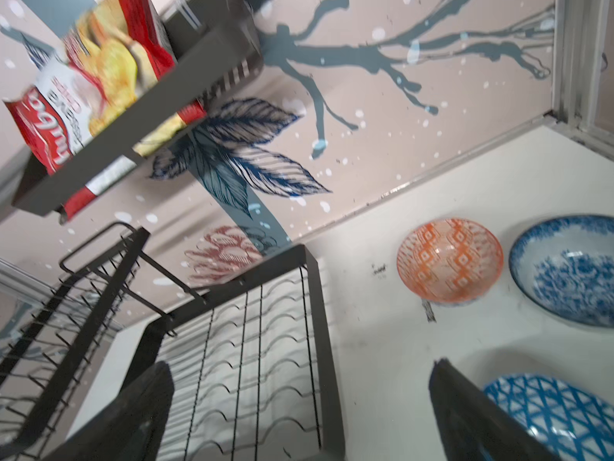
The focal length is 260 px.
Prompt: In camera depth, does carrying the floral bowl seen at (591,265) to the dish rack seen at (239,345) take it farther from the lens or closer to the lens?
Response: farther

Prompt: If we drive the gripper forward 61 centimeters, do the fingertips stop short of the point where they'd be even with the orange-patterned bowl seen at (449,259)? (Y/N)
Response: N

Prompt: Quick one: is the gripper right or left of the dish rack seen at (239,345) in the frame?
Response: right

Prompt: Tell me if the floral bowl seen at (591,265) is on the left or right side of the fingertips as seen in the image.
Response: right

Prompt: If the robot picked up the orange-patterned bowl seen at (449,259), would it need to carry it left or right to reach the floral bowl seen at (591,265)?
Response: right

